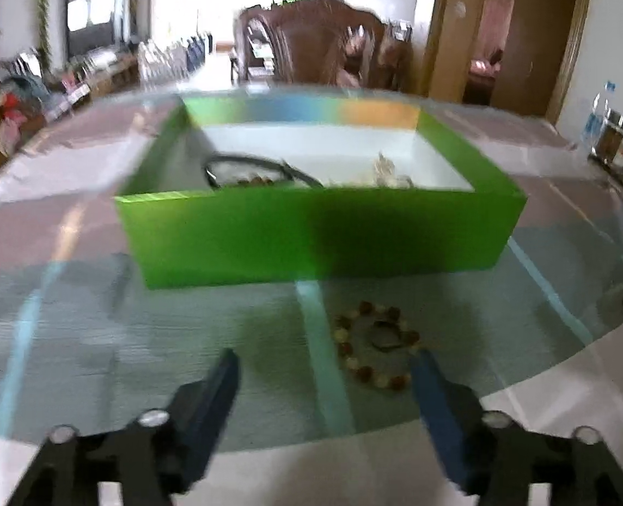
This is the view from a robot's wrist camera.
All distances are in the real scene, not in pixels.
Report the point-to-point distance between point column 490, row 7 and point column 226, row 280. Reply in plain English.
Just about 5906 mm.
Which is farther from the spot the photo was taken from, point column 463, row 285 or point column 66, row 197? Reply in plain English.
Point column 66, row 197 lies farther out.
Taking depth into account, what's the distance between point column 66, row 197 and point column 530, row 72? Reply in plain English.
Straight line: 3409 mm.
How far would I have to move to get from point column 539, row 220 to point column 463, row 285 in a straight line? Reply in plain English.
I get 190 mm.
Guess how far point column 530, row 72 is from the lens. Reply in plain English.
2256 mm.
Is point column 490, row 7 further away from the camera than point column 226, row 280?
yes
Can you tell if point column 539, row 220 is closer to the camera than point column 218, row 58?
yes
